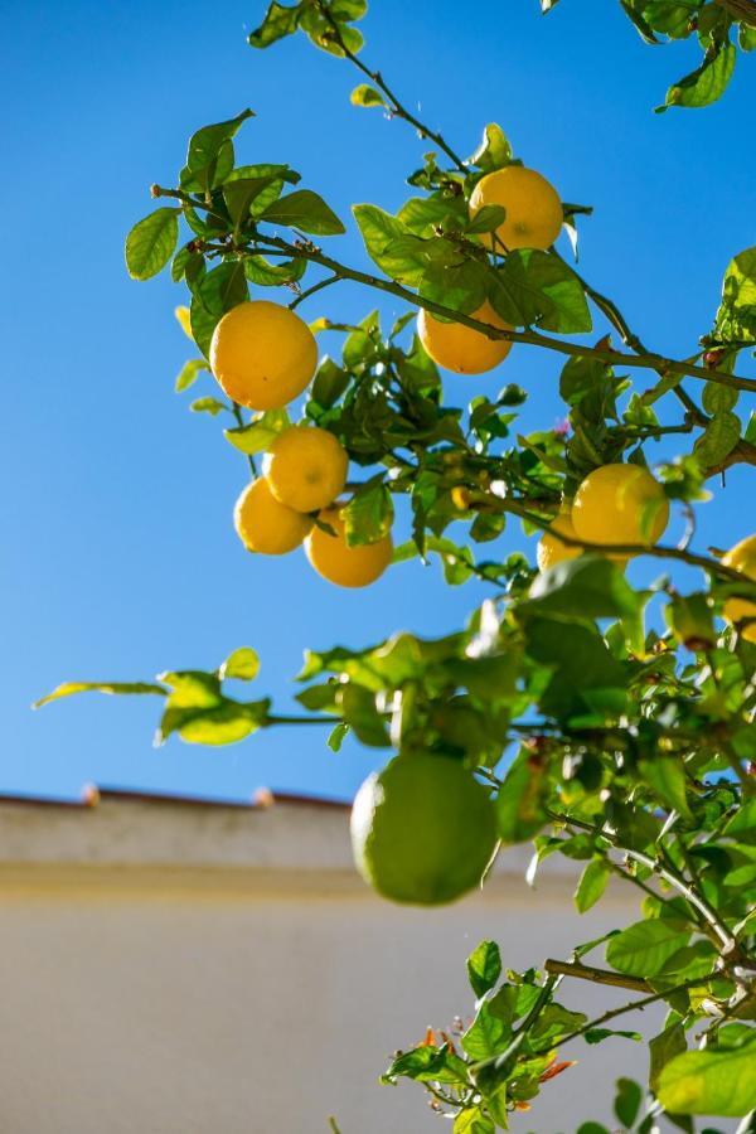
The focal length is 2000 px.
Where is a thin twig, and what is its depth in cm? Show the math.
Position in the image: (596, 975)
Edge pixels: (543, 963), (652, 989)
Size in the image = √((652 - 543)² + (989 - 963)²) = 112 px
Real size ≈ 6.6 cm
Depth = focal length × real size / size in the image = 2000 × 6.6 / 112 = 117.9 cm
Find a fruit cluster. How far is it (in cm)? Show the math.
Position in the image: (296, 454)
Edge pixels: (243, 303), (334, 582)
Size in the image = √((334 - 243)² + (582 - 303)²) = 293 px
Real size ≈ 17.2 cm
Depth = focal length × real size / size in the image = 2000 × 17.2 / 293 = 117.4 cm
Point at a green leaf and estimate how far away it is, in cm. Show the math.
Position in the image: (100, 689)
Edge pixels: (34, 702), (163, 686)
Size in the image = √((163 - 34)² + (702 - 686)²) = 130 px
Real size ≈ 5.9 cm
Depth = focal length × real size / size in the image = 2000 × 5.9 / 130 = 90.8 cm
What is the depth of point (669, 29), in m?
1.338
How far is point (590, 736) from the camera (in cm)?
87.7
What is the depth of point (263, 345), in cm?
116.0
